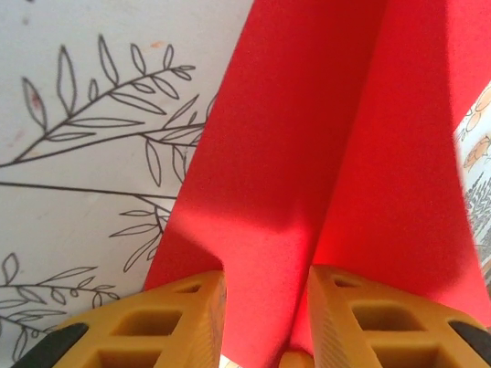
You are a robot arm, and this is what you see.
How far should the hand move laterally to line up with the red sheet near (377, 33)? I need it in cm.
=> right by 2.3
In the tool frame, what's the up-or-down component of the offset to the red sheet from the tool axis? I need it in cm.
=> up by 6.1
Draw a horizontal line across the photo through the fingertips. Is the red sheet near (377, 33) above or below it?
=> above
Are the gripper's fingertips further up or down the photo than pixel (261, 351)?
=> up
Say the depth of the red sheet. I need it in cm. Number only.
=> 7.6
